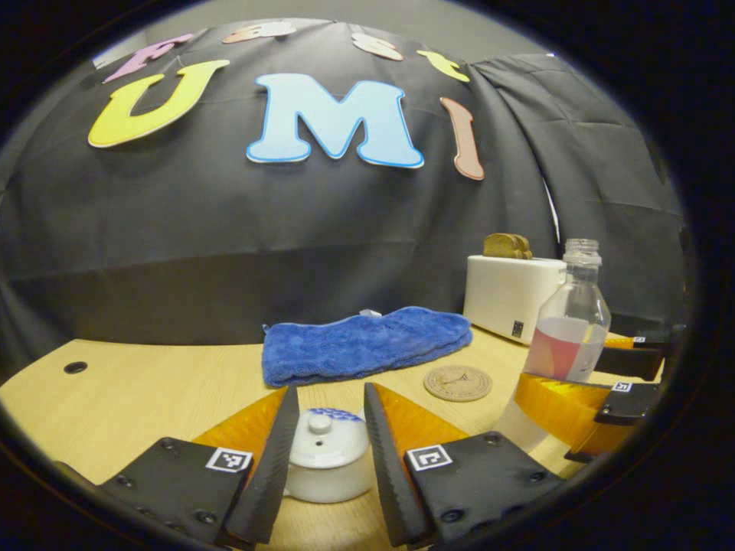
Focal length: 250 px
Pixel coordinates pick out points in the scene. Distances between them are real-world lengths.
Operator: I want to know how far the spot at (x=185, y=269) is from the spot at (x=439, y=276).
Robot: About 0.536 meters, straight-line.
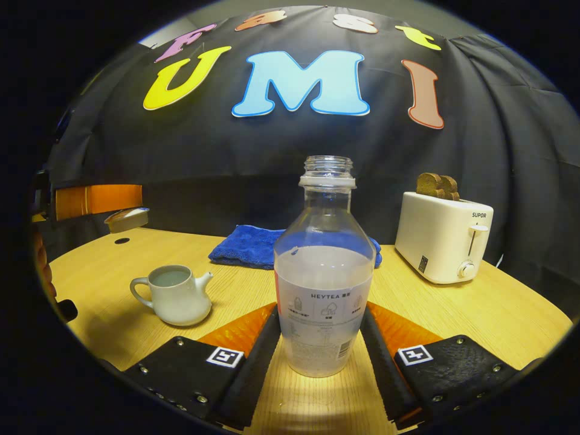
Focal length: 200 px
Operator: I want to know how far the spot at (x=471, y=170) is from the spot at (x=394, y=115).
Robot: About 0.328 meters, straight-line.
